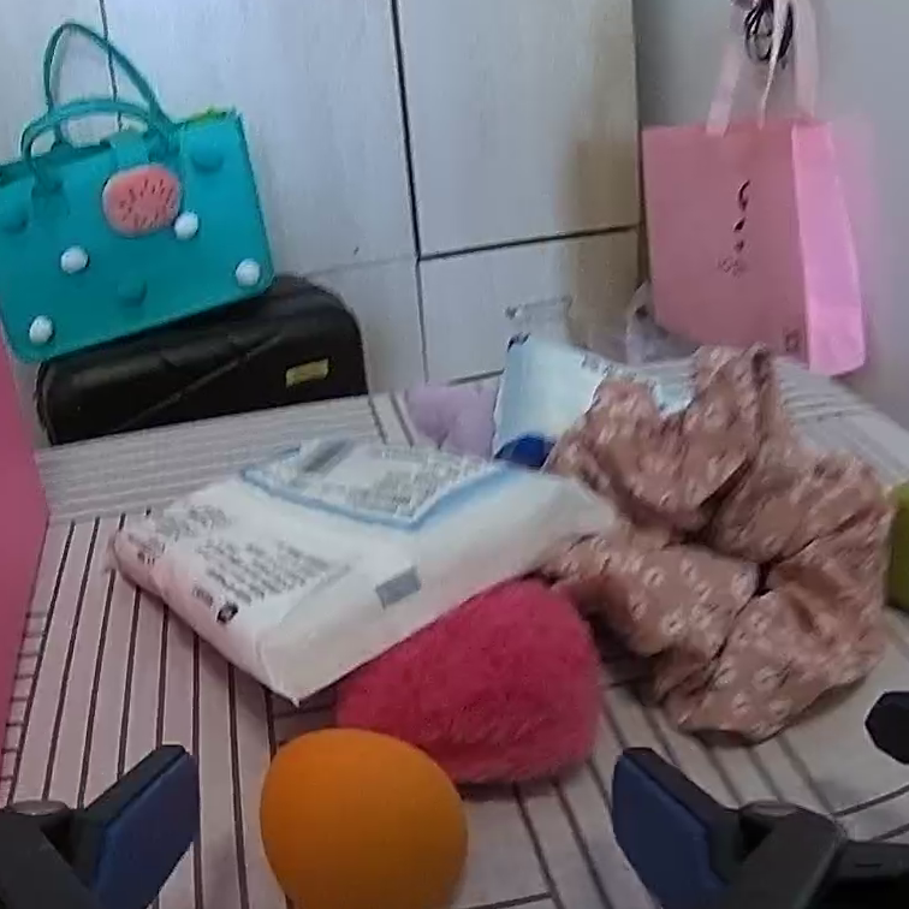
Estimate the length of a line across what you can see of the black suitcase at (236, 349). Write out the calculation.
Actual size ≈ 34.8 cm
Edge pixels: (36, 383), (359, 329)
Apparent size = sqrt((359 - 36)^2 + (383 - 329)^2) = 327 px
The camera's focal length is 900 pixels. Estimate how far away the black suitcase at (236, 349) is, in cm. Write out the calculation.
Depth = focal length * actual size / apparent size = 900 * 34.8 / 327 = 95.8 cm
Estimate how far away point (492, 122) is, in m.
1.076
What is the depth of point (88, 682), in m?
0.251
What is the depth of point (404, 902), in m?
0.166
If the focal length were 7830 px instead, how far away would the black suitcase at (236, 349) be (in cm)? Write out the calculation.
Depth = focal length * actual size / apparent size = 7830 * 34.8 / 327 = 833.3 cm
